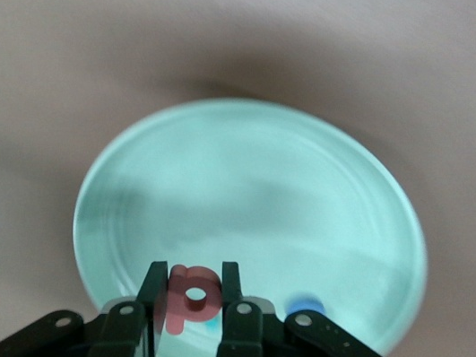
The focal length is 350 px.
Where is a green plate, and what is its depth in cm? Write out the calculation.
Pixel: (255, 184)
Edges: (82, 188), (424, 244)
Span in the image = sqrt((424 - 82)^2 + (244 - 188)^2) = 347 px
Real span ≈ 18.4 cm
Depth = focal length * real span / span in the image = 350 * 18.4 / 347 = 18.6 cm
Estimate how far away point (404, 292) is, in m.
0.191
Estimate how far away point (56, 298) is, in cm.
26.8
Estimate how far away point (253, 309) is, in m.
0.117
